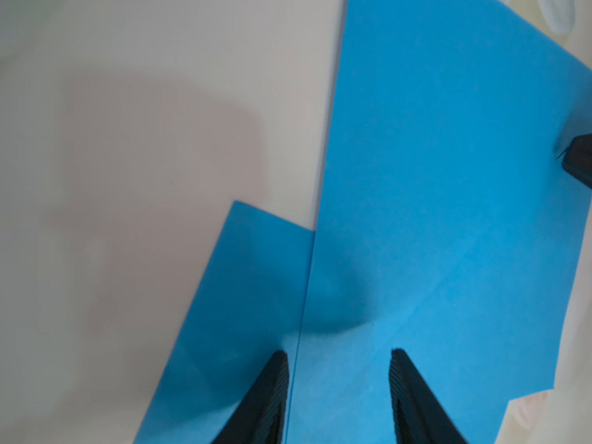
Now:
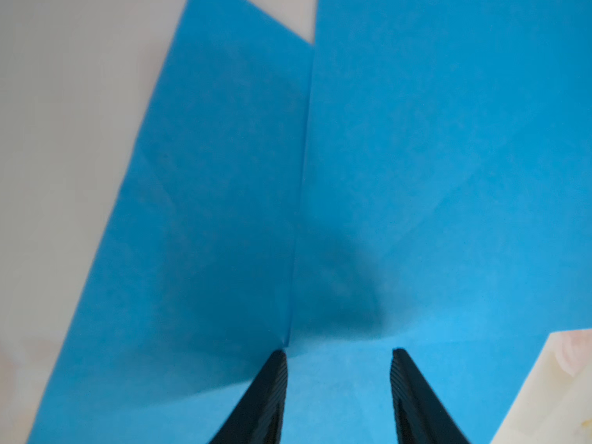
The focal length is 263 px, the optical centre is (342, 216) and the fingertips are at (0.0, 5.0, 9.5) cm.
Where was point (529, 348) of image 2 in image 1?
[493, 418]
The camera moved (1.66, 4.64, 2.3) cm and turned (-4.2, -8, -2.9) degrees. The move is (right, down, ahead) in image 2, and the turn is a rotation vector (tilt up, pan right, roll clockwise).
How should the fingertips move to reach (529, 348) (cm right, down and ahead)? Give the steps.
Match in image 1: (493, 418)
Lens distortion: small, but non-square pixels can throw off triangulation
Depth by eye ≈ 12.8 cm
Right of the camera ≈ 9.2 cm
Down from the camera ≈ 6.0 cm
From the fingertips = (right, down, depth) − fingertips = (9.2, 6.0, 12.8) − (0.0, 5.0, 9.5) = (9.2, 1.0, 3.3) cm
Between the fingers? no
